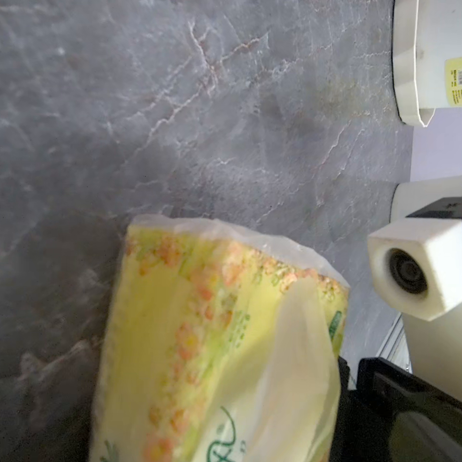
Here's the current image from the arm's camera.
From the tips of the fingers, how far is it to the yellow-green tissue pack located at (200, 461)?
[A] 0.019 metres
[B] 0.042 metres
A

